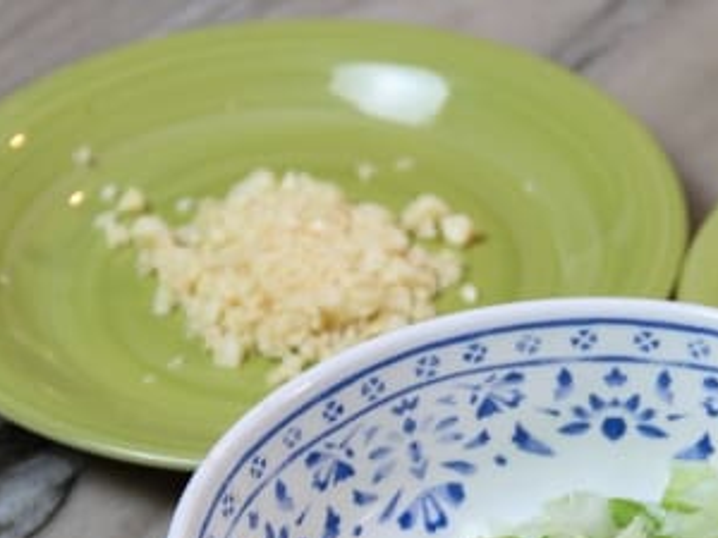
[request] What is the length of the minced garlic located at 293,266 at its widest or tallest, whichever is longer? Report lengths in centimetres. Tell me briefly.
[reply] In real life, the minced garlic located at 293,266 is about 7.9 centimetres long.
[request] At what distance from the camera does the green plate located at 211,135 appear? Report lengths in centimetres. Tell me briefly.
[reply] The distance from the camera to the green plate located at 211,135 is 69.5 centimetres.
